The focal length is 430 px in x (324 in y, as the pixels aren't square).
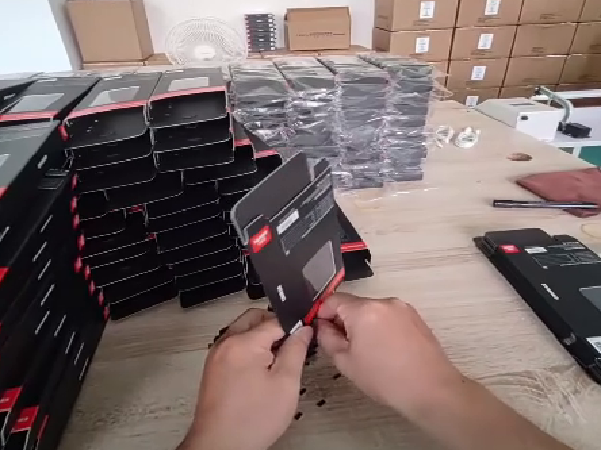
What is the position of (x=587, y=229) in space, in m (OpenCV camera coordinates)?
(0.400, 0.002, 0.628)

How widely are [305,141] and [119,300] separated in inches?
15.08

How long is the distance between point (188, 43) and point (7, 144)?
4.775ft

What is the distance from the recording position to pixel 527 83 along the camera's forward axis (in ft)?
7.90

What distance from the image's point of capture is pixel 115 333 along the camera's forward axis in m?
0.49

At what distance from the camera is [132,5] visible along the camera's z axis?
1842mm

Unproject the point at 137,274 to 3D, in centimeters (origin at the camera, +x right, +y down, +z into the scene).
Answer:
(-18.1, 6.7, 49.9)

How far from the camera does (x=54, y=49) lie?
1898 millimetres

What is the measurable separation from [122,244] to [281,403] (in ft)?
0.86

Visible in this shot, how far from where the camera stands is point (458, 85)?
237.4cm

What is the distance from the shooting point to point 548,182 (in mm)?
740

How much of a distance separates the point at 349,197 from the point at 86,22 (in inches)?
80.32

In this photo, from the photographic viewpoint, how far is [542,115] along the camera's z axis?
1020 mm

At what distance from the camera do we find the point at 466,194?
71.9 centimetres

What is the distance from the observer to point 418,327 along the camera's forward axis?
1.154 feet

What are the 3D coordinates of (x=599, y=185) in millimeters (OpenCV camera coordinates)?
(494, -92, 724)

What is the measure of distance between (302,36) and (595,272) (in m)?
2.15
